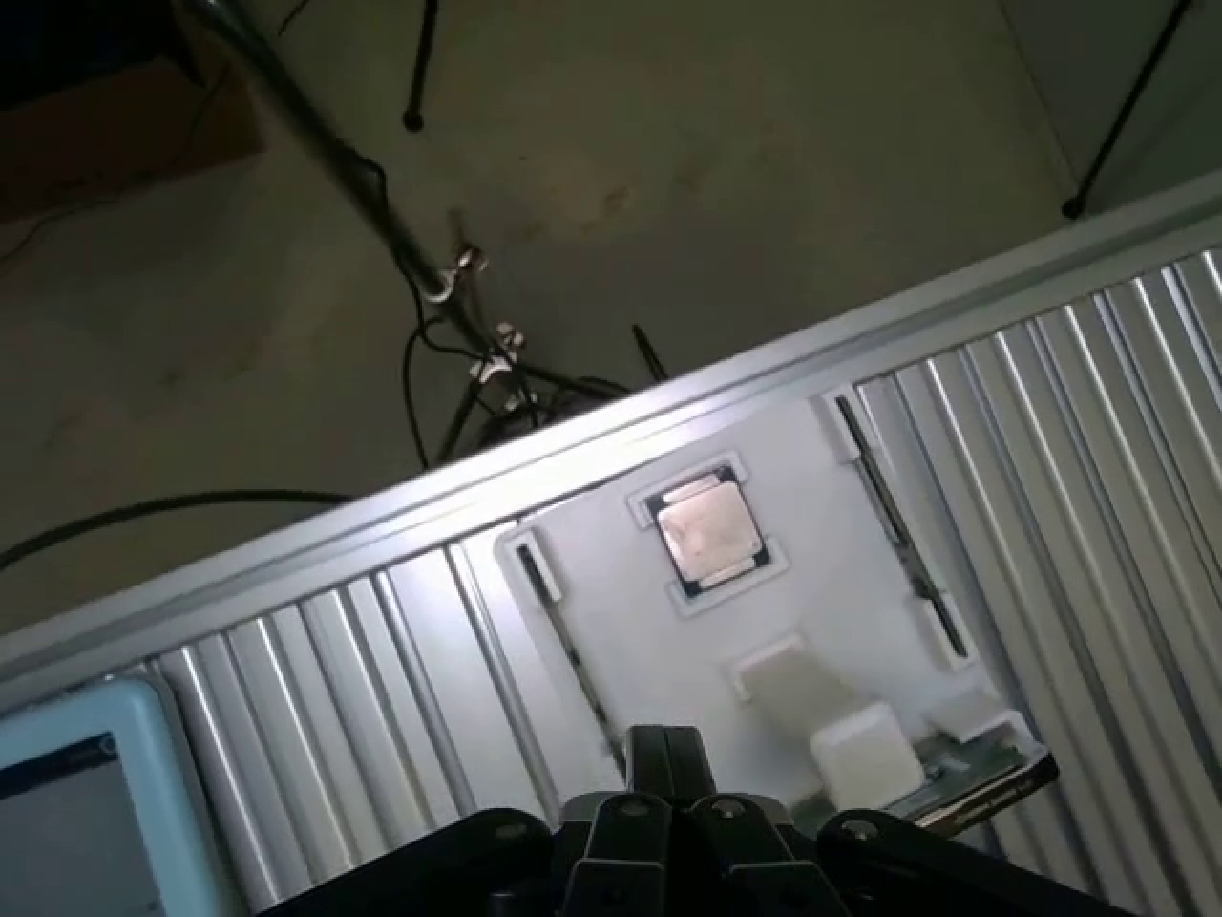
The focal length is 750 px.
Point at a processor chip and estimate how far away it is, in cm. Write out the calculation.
Pixel: (711, 535)
Opposite edges: (687, 483), (730, 580)
Apparent span = sqrt((730 - 687)^2 + (580 - 483)^2) = 106 px
Real span ≈ 5.0 cm
Distance = focal length * real span / apparent span = 750 * 5.0 / 106 = 35.4 cm
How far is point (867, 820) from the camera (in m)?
0.103
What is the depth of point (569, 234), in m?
1.283
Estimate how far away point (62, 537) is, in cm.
42.6
